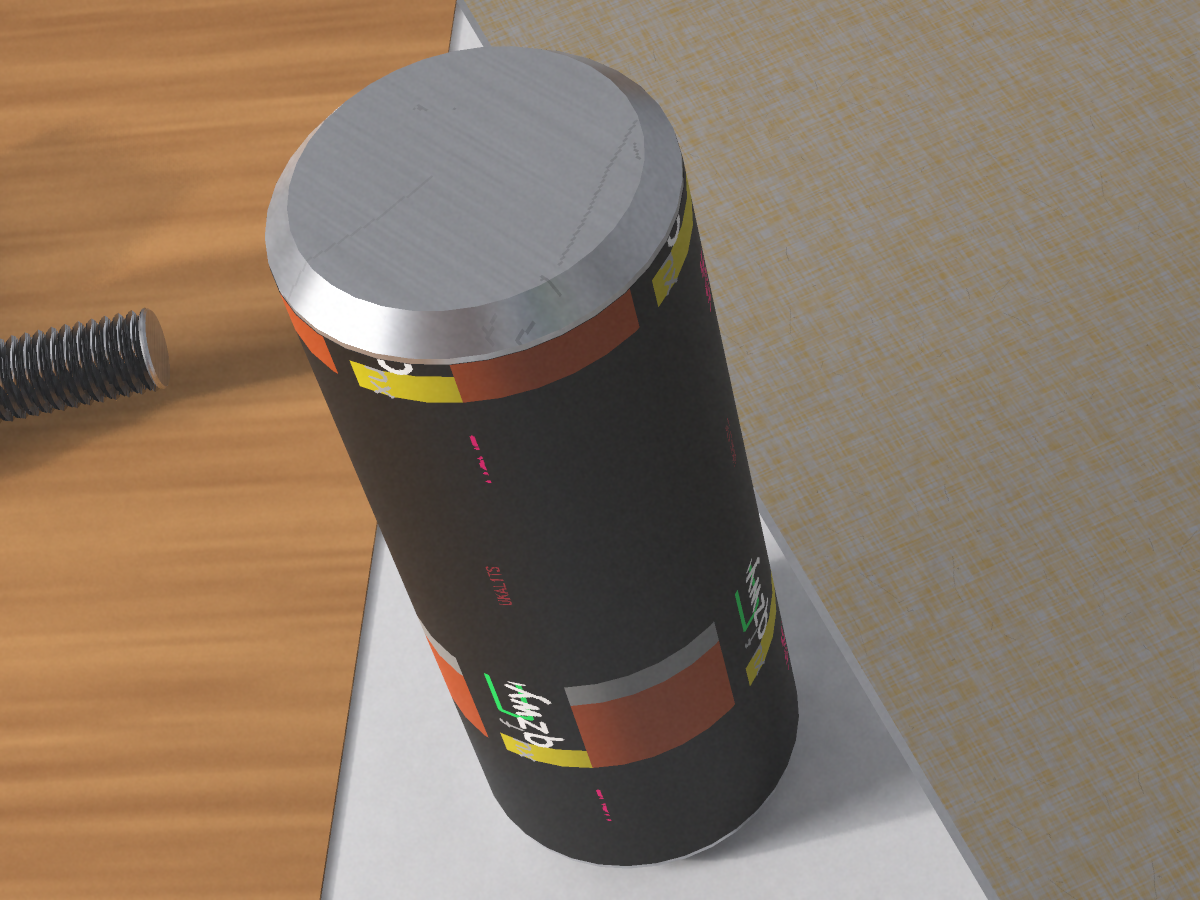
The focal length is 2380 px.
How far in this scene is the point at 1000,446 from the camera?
160.3cm

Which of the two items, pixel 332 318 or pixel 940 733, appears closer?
pixel 332 318

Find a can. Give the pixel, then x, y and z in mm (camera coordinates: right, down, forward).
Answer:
(548, 439), at (-6, -1, 292)

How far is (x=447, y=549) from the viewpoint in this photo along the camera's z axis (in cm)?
31.3

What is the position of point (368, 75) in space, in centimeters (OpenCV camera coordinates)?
(-5.0, -8.0, 50.9)

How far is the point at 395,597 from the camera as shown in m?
0.423

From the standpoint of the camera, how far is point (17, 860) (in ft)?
1.319

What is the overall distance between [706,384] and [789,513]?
1.296 meters

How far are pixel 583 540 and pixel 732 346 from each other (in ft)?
4.582

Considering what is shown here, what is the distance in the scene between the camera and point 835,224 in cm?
175.4

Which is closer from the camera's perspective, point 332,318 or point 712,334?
point 332,318

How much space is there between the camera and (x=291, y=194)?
0.295 metres

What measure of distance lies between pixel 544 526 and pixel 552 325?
0.036m

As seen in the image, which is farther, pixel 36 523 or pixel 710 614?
pixel 36 523

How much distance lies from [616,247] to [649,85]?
162.2 cm

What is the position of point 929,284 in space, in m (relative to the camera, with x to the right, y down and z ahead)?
(0.236, -0.118, 1.702)

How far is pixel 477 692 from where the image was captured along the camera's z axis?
1.136ft

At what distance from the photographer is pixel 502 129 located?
0.970 ft
